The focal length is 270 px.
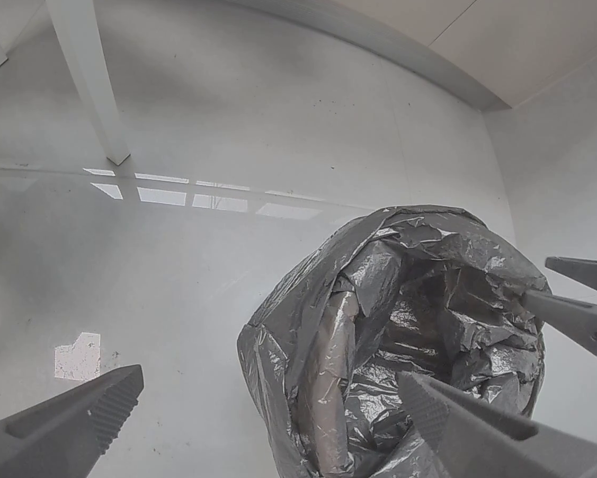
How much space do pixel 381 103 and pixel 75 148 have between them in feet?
2.00

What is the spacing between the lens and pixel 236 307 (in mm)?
351

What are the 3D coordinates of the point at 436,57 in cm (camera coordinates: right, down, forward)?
(38.7, -48.8, 62.7)

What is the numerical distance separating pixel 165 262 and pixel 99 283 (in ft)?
0.29

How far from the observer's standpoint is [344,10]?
1.672 ft

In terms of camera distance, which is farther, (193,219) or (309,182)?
(309,182)

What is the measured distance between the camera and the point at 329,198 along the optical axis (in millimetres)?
456

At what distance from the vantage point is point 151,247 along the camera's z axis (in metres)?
0.32

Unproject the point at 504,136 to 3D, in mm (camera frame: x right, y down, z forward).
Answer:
(677, -328, 753)

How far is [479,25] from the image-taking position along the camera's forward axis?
467 mm

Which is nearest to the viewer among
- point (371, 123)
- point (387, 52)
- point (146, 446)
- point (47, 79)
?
point (146, 446)

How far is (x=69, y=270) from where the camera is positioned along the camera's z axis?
0.881ft

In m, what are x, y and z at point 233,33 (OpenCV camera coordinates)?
(-0.121, -0.419, 0.464)

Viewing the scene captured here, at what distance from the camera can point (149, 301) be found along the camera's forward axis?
0.30m

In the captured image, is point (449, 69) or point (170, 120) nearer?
point (170, 120)

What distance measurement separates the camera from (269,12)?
0.52 m

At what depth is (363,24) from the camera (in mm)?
546

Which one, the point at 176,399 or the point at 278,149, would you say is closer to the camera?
the point at 176,399

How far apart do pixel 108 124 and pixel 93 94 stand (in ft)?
0.18

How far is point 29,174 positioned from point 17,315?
0.19m

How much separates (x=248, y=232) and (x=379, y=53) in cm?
62.2

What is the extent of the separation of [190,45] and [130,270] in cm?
41.5

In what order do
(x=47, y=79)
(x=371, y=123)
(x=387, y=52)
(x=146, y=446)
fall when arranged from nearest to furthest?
(x=146, y=446)
(x=47, y=79)
(x=371, y=123)
(x=387, y=52)
